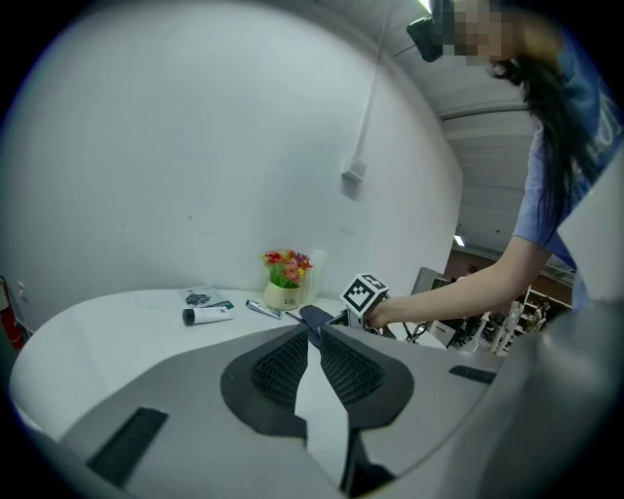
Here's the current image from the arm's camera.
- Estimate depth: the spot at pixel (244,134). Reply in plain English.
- The image puts the spot at pixel (244,134) at a depth of 37.8 centimeters.
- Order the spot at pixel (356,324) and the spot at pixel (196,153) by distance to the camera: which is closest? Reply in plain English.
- The nearer to the camera, of the spot at pixel (356,324) and the spot at pixel (196,153), is the spot at pixel (356,324).
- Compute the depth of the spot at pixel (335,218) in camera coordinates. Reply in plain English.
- The spot at pixel (335,218) lies at roughly 60.6 centimeters from the camera.
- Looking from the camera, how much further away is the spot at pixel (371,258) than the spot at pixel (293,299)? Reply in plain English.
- The difference in camera distance, the spot at pixel (371,258) minus the spot at pixel (293,299), is 29.1 centimeters.
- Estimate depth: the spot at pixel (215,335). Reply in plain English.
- The range from the camera to the spot at pixel (215,335) is 26.7 centimeters.
